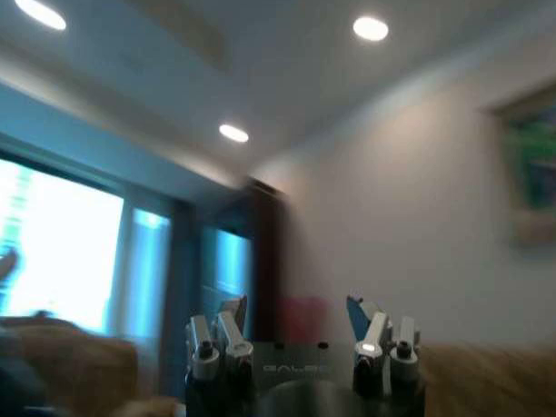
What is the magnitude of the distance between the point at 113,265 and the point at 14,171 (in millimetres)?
1107

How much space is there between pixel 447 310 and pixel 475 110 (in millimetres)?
910

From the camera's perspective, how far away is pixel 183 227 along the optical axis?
12.207ft

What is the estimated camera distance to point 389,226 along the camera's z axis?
6.690ft

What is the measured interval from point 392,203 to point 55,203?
3.21m

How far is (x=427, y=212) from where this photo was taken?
185.9cm

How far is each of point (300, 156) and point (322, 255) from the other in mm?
798

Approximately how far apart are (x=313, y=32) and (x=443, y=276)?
138.9 cm

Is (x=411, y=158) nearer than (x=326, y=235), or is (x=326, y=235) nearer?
(x=411, y=158)

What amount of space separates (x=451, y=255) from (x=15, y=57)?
10.052 feet

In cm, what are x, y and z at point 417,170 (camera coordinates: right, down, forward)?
(93.2, -19.1, 196.9)

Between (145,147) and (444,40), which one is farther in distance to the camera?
(145,147)

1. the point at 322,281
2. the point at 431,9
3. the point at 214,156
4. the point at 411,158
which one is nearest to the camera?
the point at 431,9

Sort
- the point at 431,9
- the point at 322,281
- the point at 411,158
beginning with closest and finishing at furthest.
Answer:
the point at 431,9
the point at 411,158
the point at 322,281

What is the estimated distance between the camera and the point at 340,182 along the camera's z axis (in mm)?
2446

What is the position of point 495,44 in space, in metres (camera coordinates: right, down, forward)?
(1.290, -0.732, 1.740)

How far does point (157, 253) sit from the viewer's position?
357.6 centimetres

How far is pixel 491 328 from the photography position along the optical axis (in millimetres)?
1500

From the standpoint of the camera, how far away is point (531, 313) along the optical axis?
138.9 centimetres

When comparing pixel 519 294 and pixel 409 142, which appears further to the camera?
pixel 409 142

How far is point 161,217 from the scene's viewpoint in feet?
11.90

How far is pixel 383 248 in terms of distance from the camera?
203.8cm

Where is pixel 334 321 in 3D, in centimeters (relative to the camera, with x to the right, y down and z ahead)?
(43.1, 64.7, 224.6)
